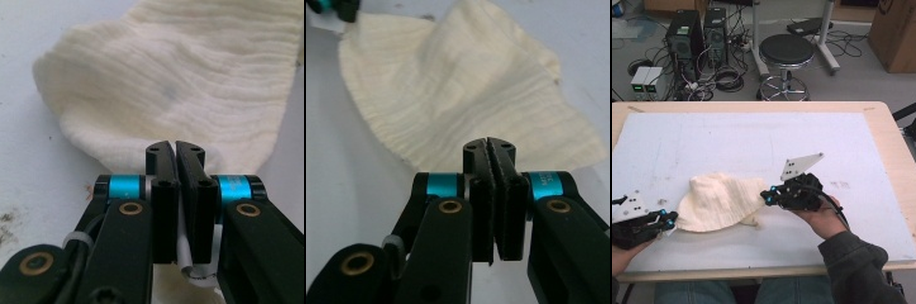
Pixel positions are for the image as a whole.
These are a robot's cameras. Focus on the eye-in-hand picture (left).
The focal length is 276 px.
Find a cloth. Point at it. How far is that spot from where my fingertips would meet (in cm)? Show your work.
Where the fingertips would meet: pixel (169, 170), depth: about 11.4 cm
Cloth: pixel (175, 81), depth: about 16.9 cm
Ahead = object depth - fingertip depth = 16.9 - 11.4 = 5.5 cm
Right of the fingertips: about 0.9 cm
Down from the fingertips: about -5.1 cm
Total distance = sqrt(ahead^2 + right^2 + down^2) = sqrt(5.5^2 + 0.9^2 + (-5.1)^2) = 7.6 cm
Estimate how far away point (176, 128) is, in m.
0.163
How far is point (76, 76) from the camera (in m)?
0.156
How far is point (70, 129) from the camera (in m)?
0.161
